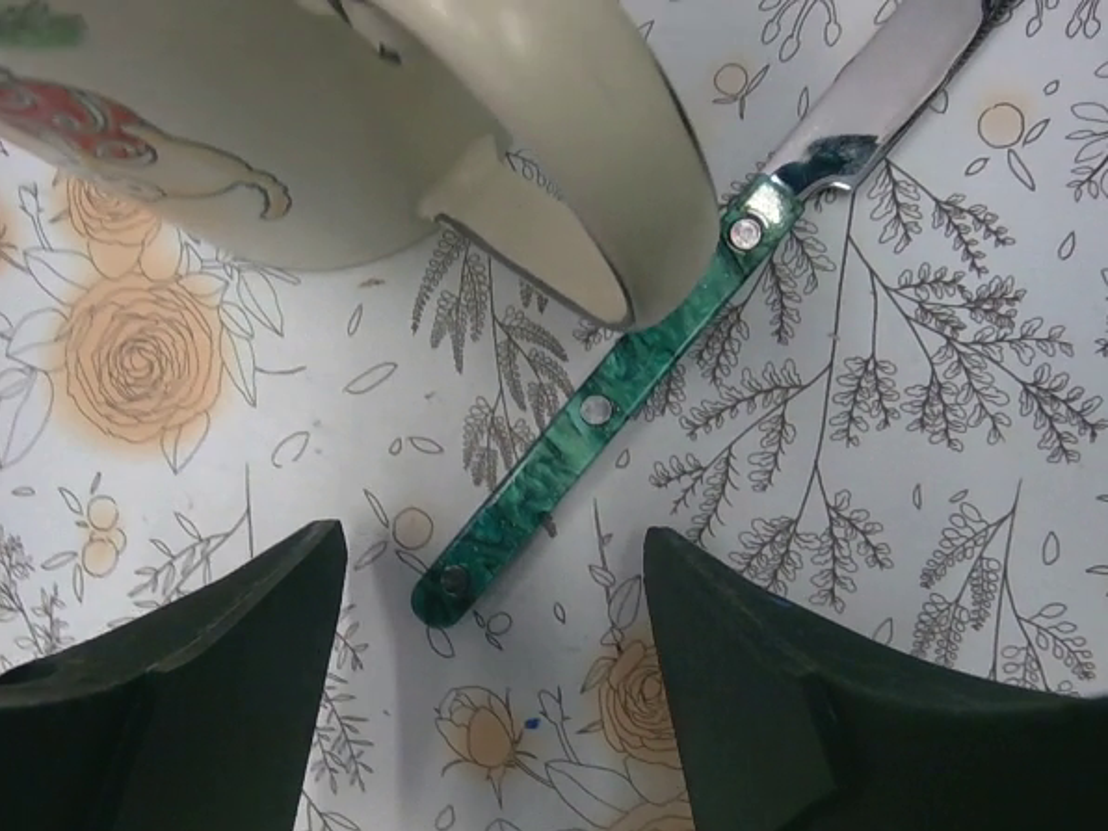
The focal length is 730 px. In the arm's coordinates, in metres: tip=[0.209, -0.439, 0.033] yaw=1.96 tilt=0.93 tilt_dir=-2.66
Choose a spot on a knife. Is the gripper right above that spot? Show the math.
Knife: at (928, 38)
Where the gripper would land: (494, 539)
Error right in the image ~ 0.090 m
Error up in the image ~ 0.104 m
Image right, in the arm's axes = (cos(yaw), sin(yaw)) = (cos(1.96), sin(1.96)) = (-0.379, 0.925)
Image up, in the arm's axes = (-sin(yaw), cos(yaw)) = (-0.925, -0.379)
Move = error right * image right + error up * image up = 0.090 * (-0.379, 0.925) + 0.104 * (-0.925, -0.379) = (-0.130, 0.044) m
Goal = tip + move = (0.209, -0.439) + (-0.130, 0.044) = (0.079, -0.395) m
Length of the move = sqrt((-0.130)**2 + 0.044**2) = 0.137 m
Lined up (within 0.02 m)? 0.137 >= 0.02, so no
